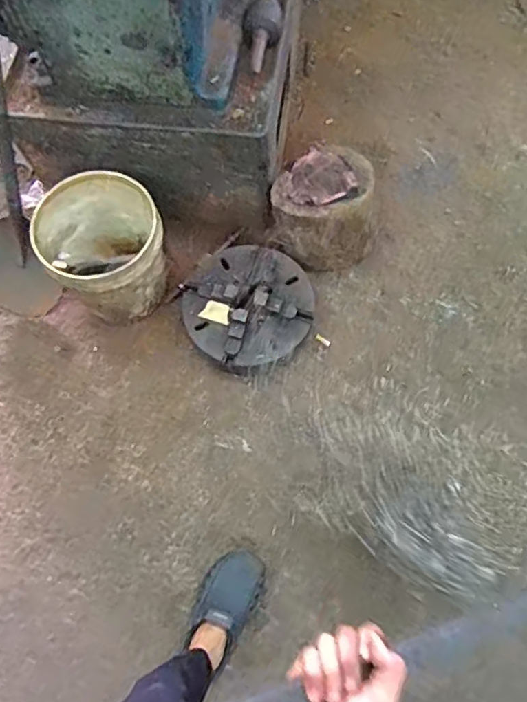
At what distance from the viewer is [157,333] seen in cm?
147.6

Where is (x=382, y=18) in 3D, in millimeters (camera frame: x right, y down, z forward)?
(413, -1150, 1876)

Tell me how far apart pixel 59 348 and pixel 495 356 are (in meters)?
1.158

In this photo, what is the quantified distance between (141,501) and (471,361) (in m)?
0.906

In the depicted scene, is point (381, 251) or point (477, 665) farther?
point (381, 251)

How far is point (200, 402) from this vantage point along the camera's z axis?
55.73 inches

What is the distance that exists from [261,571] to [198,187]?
3.018ft

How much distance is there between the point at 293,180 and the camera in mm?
1361

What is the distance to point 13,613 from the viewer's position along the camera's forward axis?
127.5 cm

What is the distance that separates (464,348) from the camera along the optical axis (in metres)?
1.458

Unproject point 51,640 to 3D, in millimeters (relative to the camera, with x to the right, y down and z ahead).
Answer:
(-476, 648, 1260)

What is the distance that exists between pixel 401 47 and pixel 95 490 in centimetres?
169.0

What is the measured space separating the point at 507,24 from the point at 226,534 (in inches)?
73.79

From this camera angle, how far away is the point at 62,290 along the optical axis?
5.041 ft

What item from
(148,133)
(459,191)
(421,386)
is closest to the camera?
(148,133)

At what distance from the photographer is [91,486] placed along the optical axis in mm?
1368

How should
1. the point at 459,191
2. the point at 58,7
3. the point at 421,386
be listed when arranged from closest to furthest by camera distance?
the point at 58,7 < the point at 421,386 < the point at 459,191

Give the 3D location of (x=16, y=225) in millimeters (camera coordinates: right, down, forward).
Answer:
(-652, -333, 1434)

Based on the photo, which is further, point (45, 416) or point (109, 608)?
point (45, 416)

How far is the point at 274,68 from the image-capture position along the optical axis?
128.0cm

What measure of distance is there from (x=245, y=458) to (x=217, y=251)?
57.4 cm

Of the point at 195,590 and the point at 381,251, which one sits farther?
the point at 381,251

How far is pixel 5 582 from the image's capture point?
1292 millimetres
